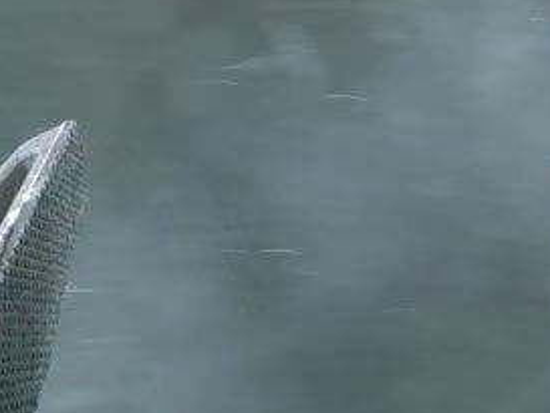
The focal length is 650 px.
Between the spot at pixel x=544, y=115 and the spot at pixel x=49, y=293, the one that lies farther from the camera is the spot at pixel x=544, y=115.
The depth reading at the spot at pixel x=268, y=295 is 24.1 centimeters.
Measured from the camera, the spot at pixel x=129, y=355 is 22.9 centimeters away.
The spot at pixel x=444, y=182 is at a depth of 25.8 centimeters.
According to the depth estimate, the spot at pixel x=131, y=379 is 22.9 centimeters from the camera.
